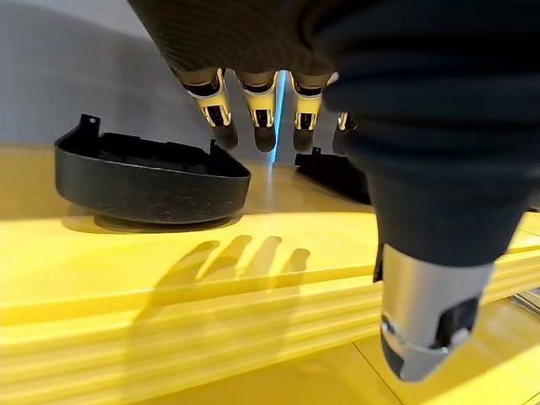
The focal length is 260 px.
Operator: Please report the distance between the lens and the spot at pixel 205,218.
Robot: Roughly 191 millimetres from the viewpoint.
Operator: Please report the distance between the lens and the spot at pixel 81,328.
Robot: Roughly 98 millimetres from the viewpoint.
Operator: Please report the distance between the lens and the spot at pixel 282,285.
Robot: Roughly 145 millimetres from the viewpoint.
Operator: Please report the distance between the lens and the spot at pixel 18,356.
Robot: Roughly 88 millimetres from the viewpoint.
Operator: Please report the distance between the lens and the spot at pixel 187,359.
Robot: Roughly 120 millimetres from the viewpoint.
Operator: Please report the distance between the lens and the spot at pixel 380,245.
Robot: Roughly 71 millimetres from the viewpoint.
